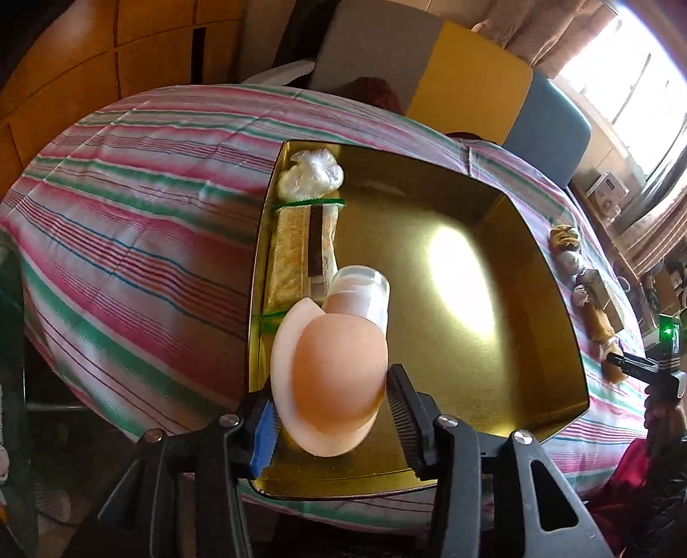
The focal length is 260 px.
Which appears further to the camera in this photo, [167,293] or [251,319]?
[167,293]

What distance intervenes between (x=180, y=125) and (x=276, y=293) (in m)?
0.358

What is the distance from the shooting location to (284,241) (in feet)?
0.617

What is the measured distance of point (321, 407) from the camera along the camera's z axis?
9.6 cm

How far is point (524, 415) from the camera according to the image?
0.615ft

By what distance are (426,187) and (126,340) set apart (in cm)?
32.8

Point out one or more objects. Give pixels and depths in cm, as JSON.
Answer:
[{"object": "striped cloth", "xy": [129, 206], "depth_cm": 20.2}, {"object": "golden tray", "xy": [536, 266], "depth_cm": 22.7}, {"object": "peach-coloured bottle", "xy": [339, 365], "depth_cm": 9.9}, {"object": "long wrapped packet", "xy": [301, 253], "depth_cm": 18.0}]

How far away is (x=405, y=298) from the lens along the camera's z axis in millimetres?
219

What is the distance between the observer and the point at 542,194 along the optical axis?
15.90 inches

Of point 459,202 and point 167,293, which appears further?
point 459,202

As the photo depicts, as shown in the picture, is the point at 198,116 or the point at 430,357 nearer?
the point at 430,357

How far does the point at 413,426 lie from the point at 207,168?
31.0cm

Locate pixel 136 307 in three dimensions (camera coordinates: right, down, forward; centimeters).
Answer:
(-15.4, 0.6, 15.9)

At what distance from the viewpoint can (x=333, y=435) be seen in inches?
3.90

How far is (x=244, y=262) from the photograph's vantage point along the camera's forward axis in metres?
0.201

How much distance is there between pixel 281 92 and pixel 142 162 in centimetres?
30.5

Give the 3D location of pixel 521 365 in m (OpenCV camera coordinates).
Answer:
(0.183, 0.066, 0.211)

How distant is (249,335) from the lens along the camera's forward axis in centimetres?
11.9
